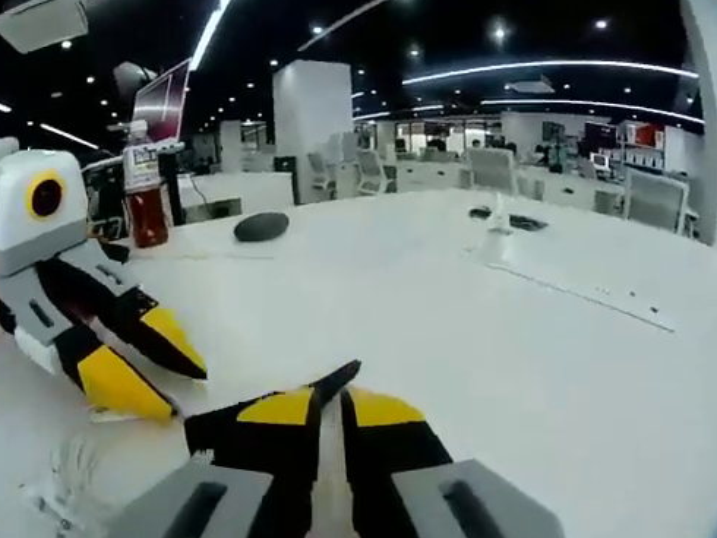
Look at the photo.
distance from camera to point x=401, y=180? Roughly 2.928m from the viewpoint.
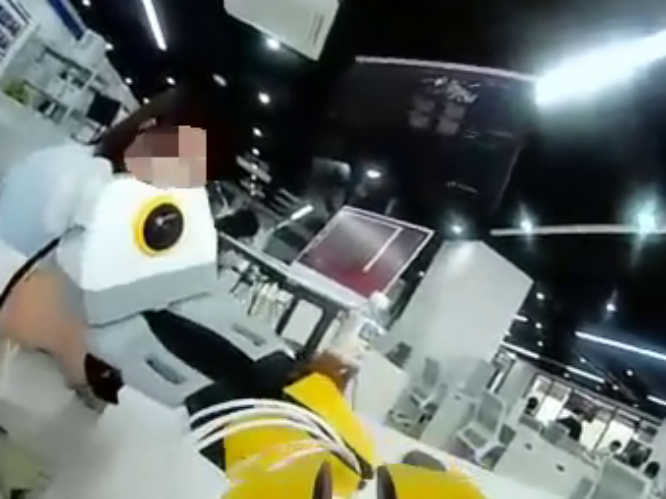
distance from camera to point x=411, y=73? Roughly 1.061m from the viewpoint.
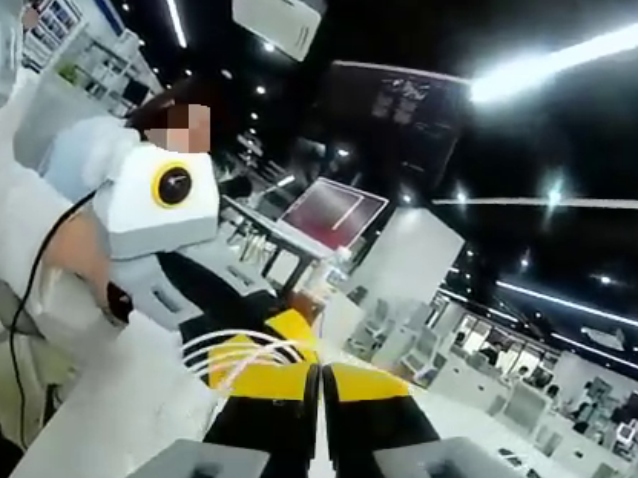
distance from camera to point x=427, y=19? Roughly 1.952m from the viewpoint.
